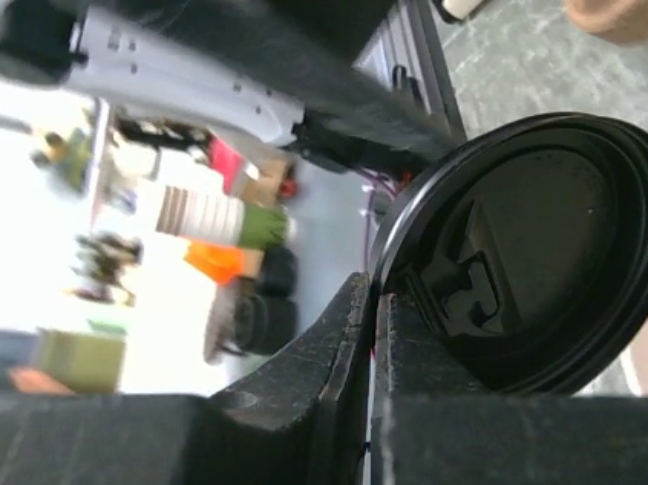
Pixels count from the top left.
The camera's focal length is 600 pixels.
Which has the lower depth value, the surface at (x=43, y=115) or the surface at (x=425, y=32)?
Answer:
surface at (x=425, y=32)
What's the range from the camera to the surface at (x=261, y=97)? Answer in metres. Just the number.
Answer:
0.567
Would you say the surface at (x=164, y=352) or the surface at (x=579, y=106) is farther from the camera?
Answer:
surface at (x=164, y=352)
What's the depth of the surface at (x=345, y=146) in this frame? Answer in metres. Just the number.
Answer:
0.610
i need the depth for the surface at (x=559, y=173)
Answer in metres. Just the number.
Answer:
0.148
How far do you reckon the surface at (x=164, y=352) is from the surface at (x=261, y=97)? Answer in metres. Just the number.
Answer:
2.334
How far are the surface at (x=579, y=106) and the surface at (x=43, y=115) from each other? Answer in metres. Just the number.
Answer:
3.299
